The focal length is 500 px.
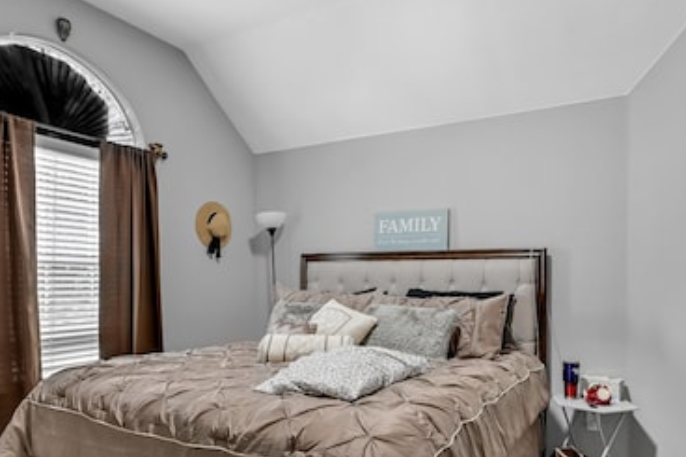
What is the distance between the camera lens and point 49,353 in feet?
10.1

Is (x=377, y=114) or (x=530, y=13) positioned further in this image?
(x=377, y=114)

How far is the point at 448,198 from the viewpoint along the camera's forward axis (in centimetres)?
356

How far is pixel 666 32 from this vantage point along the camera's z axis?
2.69m

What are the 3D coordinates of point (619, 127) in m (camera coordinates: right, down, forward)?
(1.69, -0.60, 2.98)

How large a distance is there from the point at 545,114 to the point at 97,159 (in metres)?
2.90

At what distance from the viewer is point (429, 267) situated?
3.46 metres

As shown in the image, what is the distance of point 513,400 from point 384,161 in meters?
2.15

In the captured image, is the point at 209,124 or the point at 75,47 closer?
the point at 75,47

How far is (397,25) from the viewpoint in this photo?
10.5ft

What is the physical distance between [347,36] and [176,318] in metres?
2.31

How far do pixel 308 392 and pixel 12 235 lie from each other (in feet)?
6.66

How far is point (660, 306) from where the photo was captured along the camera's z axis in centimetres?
264

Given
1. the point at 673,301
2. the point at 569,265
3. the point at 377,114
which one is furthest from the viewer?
the point at 377,114

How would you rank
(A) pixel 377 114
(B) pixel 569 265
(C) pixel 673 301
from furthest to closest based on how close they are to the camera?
(A) pixel 377 114, (B) pixel 569 265, (C) pixel 673 301

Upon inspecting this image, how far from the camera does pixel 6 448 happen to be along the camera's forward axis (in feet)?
7.20

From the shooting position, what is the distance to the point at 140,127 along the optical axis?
362cm

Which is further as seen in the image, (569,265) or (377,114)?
(377,114)

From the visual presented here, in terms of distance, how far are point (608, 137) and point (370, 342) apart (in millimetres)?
1917

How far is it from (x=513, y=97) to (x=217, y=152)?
91.6 inches

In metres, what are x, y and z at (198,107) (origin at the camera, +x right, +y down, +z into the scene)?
(-1.10, -0.92, 4.07)

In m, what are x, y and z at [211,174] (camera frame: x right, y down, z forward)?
(-1.03, -0.41, 4.13)

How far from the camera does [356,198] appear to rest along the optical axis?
13.1 ft
